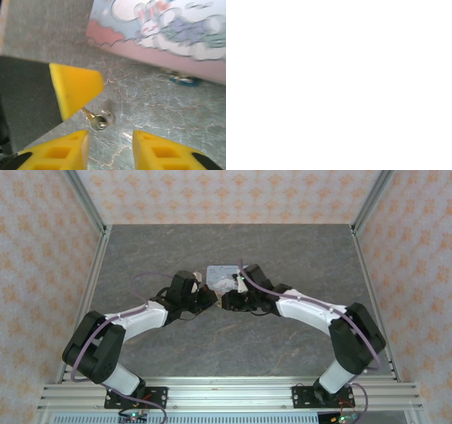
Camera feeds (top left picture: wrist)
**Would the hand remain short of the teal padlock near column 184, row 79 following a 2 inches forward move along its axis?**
Yes.

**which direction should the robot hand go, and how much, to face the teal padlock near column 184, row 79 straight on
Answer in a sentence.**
Correction is 3.1 inches right and 0.2 inches up.

